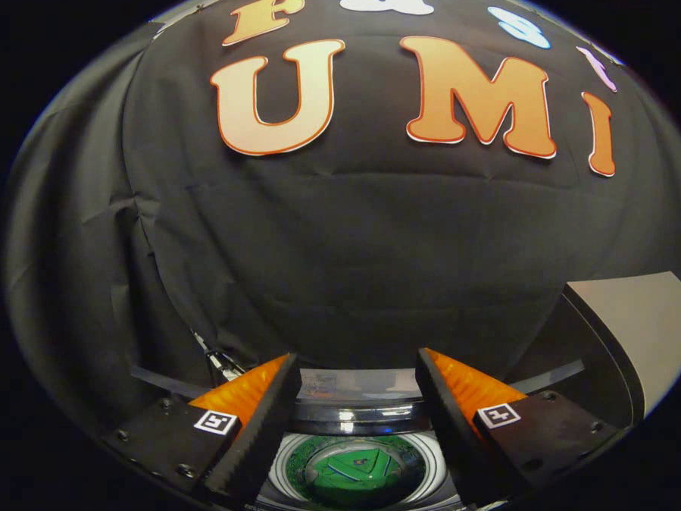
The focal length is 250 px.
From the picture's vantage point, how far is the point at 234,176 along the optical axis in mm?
534

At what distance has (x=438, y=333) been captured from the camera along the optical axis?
64.3 centimetres

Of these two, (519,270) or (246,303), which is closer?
(519,270)

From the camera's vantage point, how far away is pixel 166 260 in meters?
0.57

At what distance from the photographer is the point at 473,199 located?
18.57 inches

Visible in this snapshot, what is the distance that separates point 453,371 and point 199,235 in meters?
0.69

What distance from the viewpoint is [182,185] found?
0.55 meters

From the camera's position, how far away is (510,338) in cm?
62.1

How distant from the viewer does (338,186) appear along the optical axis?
0.51 meters

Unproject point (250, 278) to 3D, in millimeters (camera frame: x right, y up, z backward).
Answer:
(-252, -72, -658)

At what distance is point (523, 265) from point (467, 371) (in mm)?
581

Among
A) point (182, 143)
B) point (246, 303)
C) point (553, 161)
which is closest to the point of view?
point (553, 161)

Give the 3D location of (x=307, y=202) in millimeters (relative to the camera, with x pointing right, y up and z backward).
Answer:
(-74, 133, -534)

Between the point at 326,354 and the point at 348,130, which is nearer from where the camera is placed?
the point at 348,130

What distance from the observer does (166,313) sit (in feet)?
1.90

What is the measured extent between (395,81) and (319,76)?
159 millimetres

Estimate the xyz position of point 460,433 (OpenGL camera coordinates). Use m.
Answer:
(0.041, -0.072, -0.057)

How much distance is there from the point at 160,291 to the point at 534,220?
3.320ft

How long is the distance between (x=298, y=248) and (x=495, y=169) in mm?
501

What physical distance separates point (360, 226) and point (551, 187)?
49.7cm

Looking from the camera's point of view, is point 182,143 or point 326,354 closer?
point 182,143

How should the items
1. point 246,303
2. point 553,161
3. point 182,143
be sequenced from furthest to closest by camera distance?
point 246,303
point 182,143
point 553,161

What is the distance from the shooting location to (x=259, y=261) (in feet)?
2.06
